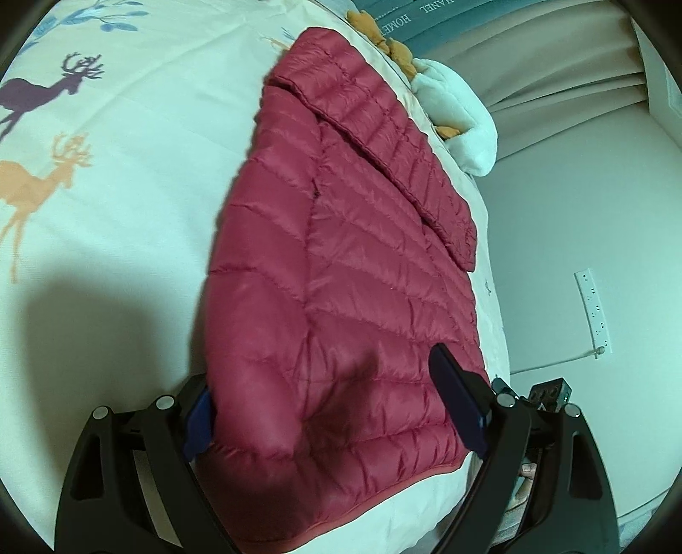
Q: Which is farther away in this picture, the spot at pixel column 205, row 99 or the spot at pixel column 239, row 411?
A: the spot at pixel column 205, row 99
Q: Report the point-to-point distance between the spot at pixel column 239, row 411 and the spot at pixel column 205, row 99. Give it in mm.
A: roughly 192 millimetres
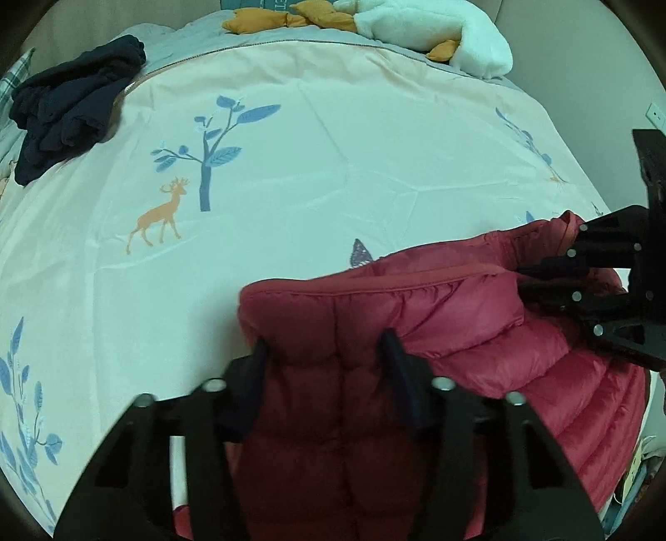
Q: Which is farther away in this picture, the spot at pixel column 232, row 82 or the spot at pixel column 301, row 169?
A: the spot at pixel column 232, row 82
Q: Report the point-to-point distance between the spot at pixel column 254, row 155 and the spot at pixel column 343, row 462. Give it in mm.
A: roughly 252 millimetres
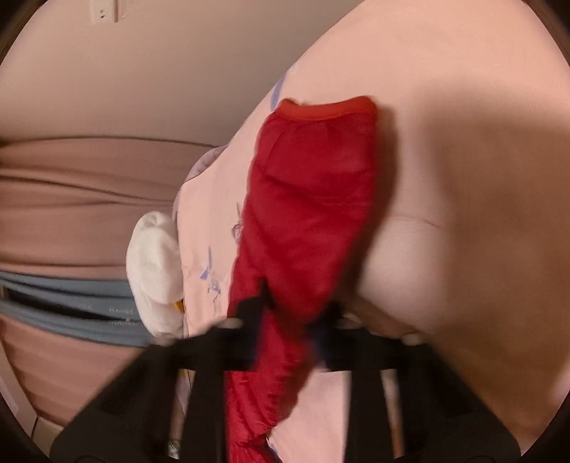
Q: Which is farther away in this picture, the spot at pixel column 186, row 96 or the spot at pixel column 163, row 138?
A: the spot at pixel column 163, row 138
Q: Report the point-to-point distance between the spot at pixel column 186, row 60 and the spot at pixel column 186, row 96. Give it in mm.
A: roughly 233 millimetres
